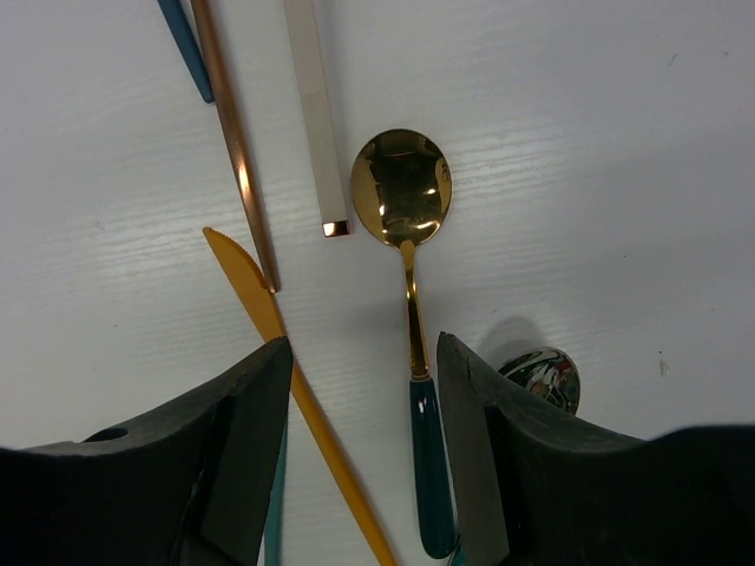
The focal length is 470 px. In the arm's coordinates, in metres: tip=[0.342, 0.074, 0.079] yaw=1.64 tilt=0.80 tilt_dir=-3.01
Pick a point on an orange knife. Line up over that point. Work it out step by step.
Orange knife: pixel (242, 271)
Spot straight below the gripper: (376, 320)
Error right in the picture ~ -0.058 m
Error up in the picture ~ 0.022 m
Picture right, in the arm's axes = (cos(yaw), sin(yaw)) = (cos(1.64), sin(1.64)) = (-0.069, 0.998)
Picture up, in the arm's axes = (-sin(yaw), cos(yaw)) = (-0.998, -0.069)
Move = error right * picture right + error up * picture up = -0.058 * (-0.069, 0.998) + 0.022 * (-0.998, -0.069) = (-0.018, -0.059) m
Goal = tip + move = (0.342, 0.074) + (-0.018, -0.059) = (0.324, 0.015) m
Length of the move = sqrt((-0.018)**2 + (-0.059)**2) = 0.062 m
Lined up before the move (within 0.02 m)? 0.062 >= 0.02, so no
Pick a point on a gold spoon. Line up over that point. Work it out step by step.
Gold spoon: pixel (399, 173)
Spot straight below the gripper: (376, 320)
Error right in the picture ~ 0.011 m
Error up in the picture ~ 0.059 m
Picture right, in the arm's axes = (cos(yaw), sin(yaw)) = (cos(1.64), sin(1.64)) = (-0.069, 0.998)
Picture up, in the arm's axes = (-sin(yaw), cos(yaw)) = (-0.998, -0.069)
Move = error right * picture right + error up * picture up = 0.011 * (-0.069, 0.998) + 0.059 * (-0.998, -0.069) = (-0.060, 0.007) m
Goal = tip + move = (0.342, 0.074) + (-0.060, 0.007) = (0.282, 0.081) m
Length of the move = sqrt((-0.060)**2 + 0.007**2) = 0.060 m
Lined up before the move (within 0.02 m)? 0.060 >= 0.02, so no
